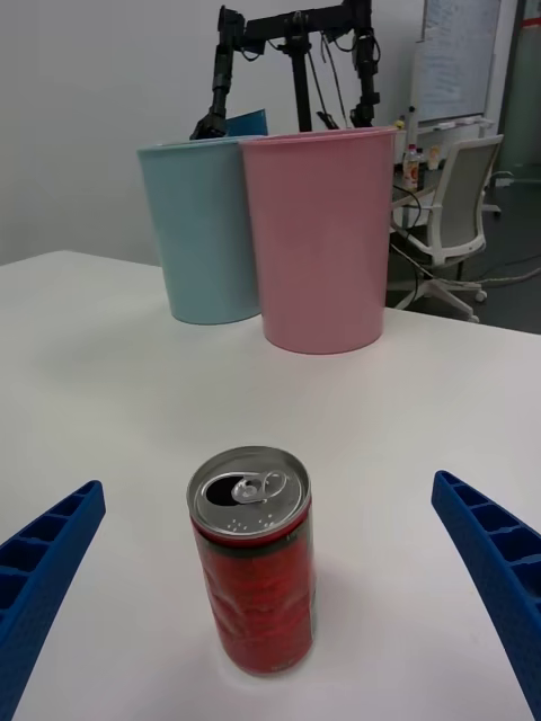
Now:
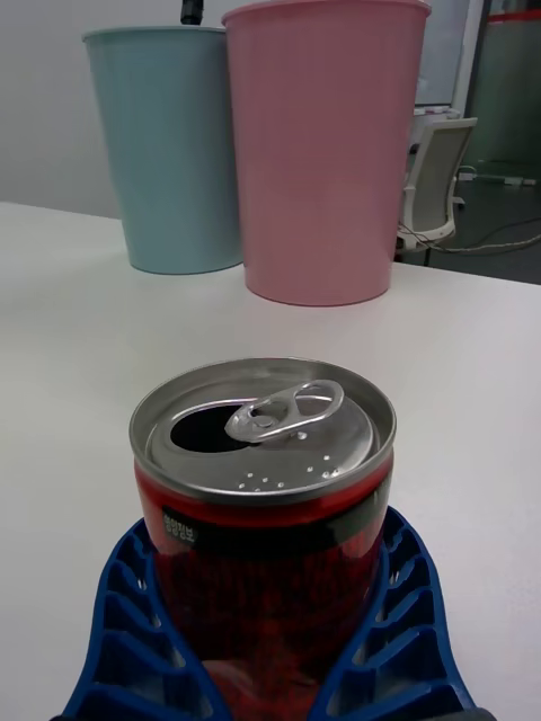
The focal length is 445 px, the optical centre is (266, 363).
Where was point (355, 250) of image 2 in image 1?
[347, 311]
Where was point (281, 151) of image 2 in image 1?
[284, 240]
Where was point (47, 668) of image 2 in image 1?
[130, 604]
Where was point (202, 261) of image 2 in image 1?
[229, 314]
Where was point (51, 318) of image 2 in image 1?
[112, 366]
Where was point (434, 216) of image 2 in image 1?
[463, 231]
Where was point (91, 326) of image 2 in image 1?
[143, 374]
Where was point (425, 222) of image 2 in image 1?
[453, 237]
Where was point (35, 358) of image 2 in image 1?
[104, 402]
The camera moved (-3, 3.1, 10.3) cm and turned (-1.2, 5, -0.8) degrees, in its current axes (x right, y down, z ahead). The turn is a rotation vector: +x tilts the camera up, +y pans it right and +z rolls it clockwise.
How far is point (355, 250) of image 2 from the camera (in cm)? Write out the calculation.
In image 1: (347, 311)
Lens distortion: small
Without the rotation = (347, 311) rotated by (1.2, -5, 0.8) degrees = (308, 303)
Disparity in y = 303 - 250 = 53 px
Pixels from centre = 303 - 363 = -60 px
Depth = (focal length * move down - pixels from centre * move ahead) / disparity = (445 * 3.1 - (-60) * 10.3) / 53 = (1379.5 - (-618)) / 53 = 1997.5 / 53 = 37.7 cm
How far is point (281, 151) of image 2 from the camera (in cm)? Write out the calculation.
In image 1: (284, 240)
Lens distortion: small
Without the rotation = (284, 240) rotated by (1.2, -5, 0.8) degrees = (247, 230)
Disparity in y = 230 - 151 = 79 px
Pixels from centre = 230 - 363 = -133 px
Depth = (focal length * move down - pixels from centre * move ahead) / disparity = (445 * 3.1 - (-133) * 10.3) / 79 = (1379.5 - (-1369.9)) / 79 = 2749.4 / 79 = 34.8 cm
